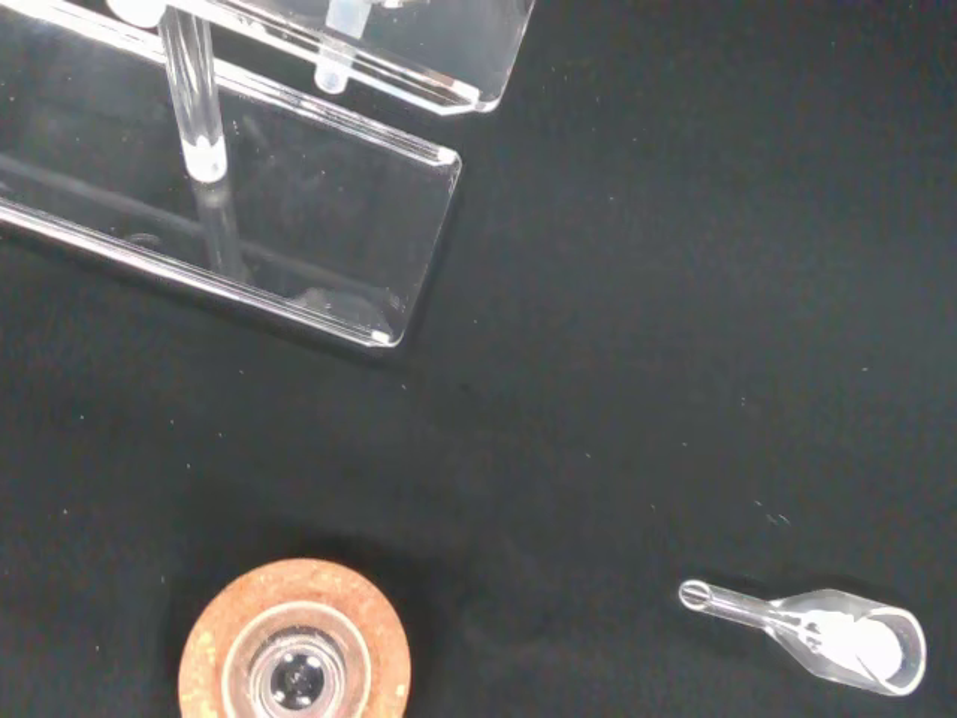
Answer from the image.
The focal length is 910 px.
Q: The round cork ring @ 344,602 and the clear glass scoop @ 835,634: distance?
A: around 7.8 inches
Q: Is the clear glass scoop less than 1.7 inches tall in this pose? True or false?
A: true
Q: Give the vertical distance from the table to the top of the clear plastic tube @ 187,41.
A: around 4.1 inches
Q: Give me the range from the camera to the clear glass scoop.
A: around 14.7 inches
